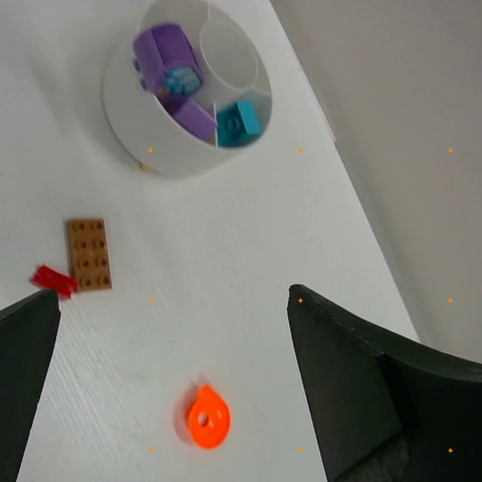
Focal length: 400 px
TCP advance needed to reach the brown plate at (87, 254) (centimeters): 13.0
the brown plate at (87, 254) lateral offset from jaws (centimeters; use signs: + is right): -7.9
